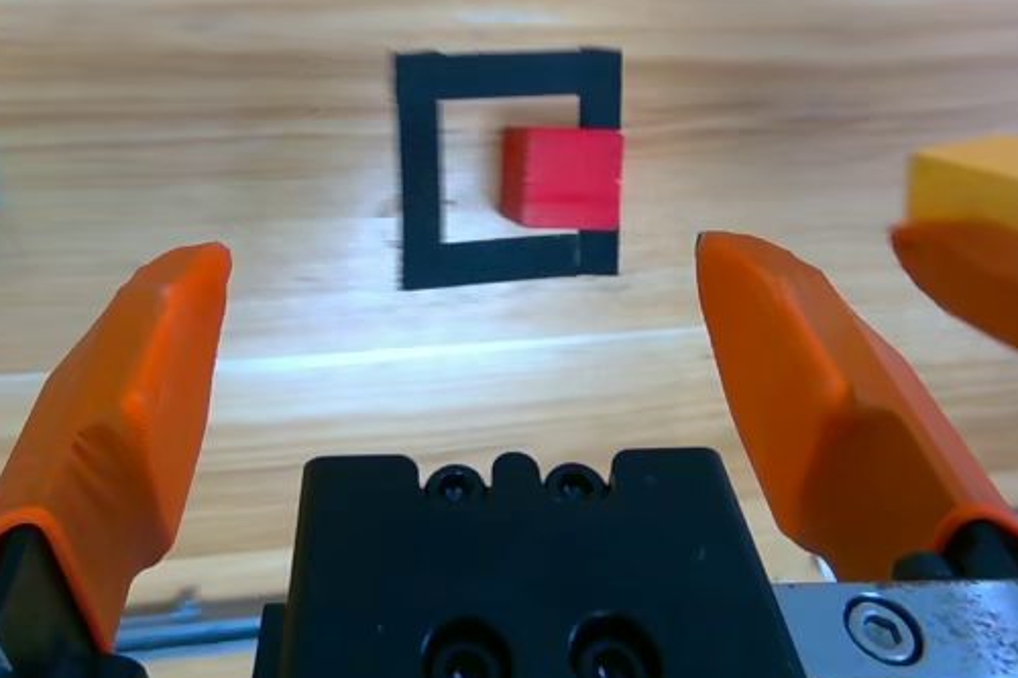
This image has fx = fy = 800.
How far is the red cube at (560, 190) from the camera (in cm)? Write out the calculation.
Actual size ≈ 3.9 cm
Opposite edges: (559, 226), (563, 128)
Size in pixels = sqrt((563 - 559)^2 + (226 - 128)^2) = 98 px
Distance = focal length * actual size / size in pixels = 800 * 3.9 / 98 = 31.8 cm
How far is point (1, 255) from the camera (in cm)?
33.0
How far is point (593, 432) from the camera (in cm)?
37.9
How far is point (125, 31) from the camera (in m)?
0.324
